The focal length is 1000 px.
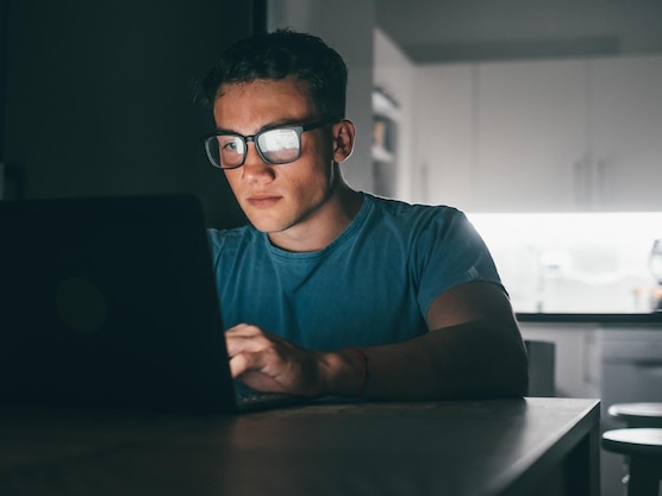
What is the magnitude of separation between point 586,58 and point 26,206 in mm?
4082

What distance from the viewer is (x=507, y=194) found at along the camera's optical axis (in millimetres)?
4734

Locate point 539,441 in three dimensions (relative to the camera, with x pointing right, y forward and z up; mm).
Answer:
(153, 736, -142)

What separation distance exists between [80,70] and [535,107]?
7.84 ft

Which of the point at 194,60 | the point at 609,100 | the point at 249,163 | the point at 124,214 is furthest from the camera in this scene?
the point at 609,100

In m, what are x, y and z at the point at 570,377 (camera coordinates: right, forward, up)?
(0.94, 3.94, -0.51)

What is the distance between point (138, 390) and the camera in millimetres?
909

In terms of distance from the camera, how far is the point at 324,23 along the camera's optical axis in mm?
3512

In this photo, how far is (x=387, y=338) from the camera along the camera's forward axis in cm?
152

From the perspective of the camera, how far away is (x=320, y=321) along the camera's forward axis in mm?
1498

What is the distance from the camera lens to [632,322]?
12.1 feet

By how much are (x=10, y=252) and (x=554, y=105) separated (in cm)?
402

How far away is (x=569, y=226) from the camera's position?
491 cm

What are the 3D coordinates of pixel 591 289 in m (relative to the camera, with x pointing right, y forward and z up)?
(1.25, 4.85, -0.20)

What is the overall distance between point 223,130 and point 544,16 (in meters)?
3.96

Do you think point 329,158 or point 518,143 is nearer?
point 329,158

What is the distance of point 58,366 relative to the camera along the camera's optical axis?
94cm

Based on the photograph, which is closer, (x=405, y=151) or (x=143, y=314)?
(x=143, y=314)

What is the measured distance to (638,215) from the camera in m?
4.80

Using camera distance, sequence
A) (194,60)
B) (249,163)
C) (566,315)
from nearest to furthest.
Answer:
(249,163) → (194,60) → (566,315)

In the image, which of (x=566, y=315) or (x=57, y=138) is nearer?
(x=57, y=138)

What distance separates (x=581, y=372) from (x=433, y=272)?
104 inches

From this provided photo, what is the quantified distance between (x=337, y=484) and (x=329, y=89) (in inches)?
42.8
